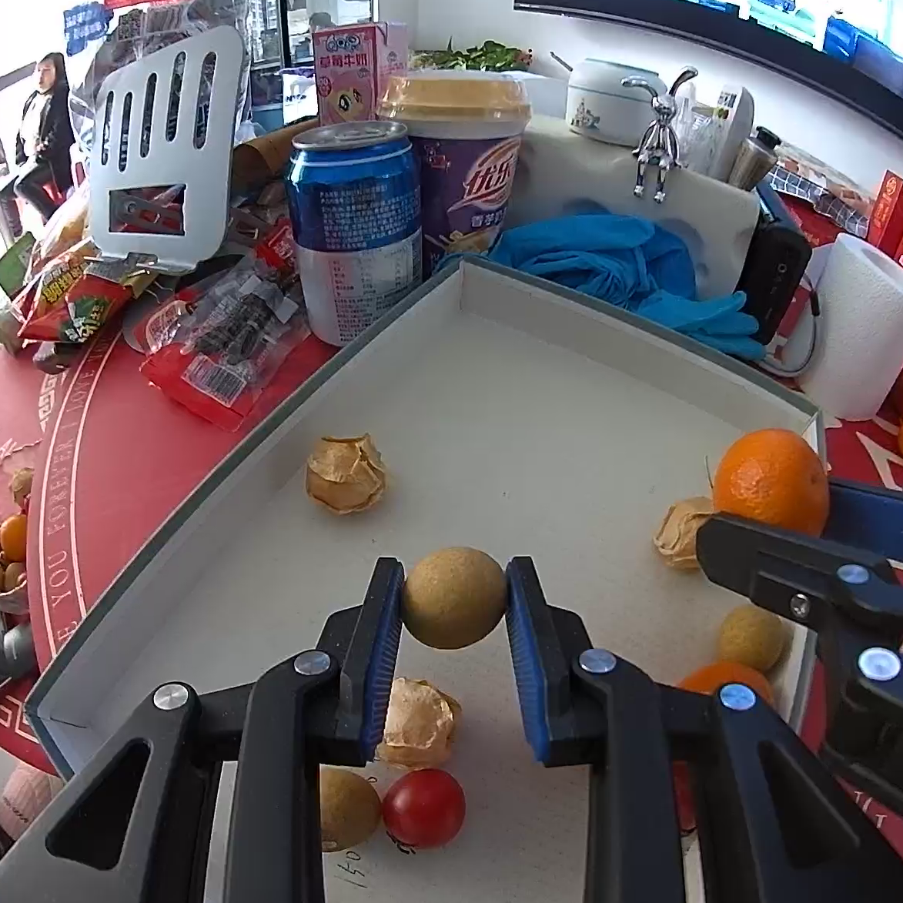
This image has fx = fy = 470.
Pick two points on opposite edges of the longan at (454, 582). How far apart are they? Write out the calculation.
True size: about 2.5 cm
Edges: (454, 546), (454, 649)
Size in pixels = 649 - 546 = 103 px
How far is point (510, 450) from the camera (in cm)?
19.0
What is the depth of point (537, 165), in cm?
23.1
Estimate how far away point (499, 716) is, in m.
0.125
